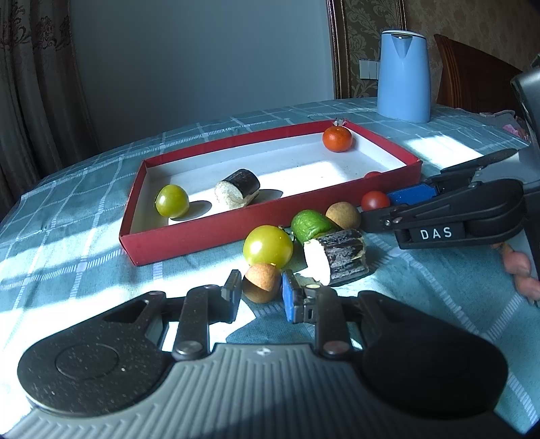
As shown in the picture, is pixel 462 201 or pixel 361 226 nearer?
pixel 462 201

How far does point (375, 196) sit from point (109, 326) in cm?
21.2

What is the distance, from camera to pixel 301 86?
41.52 inches

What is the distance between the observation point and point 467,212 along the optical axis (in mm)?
97

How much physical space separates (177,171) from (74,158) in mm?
979

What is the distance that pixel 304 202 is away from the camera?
21.0cm

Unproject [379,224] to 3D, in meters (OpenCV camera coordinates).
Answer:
(0.088, 0.007, 0.177)

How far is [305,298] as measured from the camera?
0.345 ft

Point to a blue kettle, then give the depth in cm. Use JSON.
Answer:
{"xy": [403, 76], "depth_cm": 45.6}

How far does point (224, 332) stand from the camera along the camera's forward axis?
0.138m

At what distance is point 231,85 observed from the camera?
1036 millimetres

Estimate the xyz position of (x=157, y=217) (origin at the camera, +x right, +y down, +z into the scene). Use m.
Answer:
(-0.114, 0.003, 0.253)

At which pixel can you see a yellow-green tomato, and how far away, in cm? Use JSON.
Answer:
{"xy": [268, 245], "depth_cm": 16.9}

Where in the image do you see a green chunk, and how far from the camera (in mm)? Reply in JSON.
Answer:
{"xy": [311, 223], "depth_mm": 180}

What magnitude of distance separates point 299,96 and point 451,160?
0.916 meters

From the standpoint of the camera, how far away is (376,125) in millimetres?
462

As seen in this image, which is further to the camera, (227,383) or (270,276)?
(270,276)

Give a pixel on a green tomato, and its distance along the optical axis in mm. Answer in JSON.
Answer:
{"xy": [171, 200], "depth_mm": 233}

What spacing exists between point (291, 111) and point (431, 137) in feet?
1.165

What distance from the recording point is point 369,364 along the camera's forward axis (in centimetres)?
5.1

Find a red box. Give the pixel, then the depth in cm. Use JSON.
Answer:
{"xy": [189, 241], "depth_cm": 19.7}
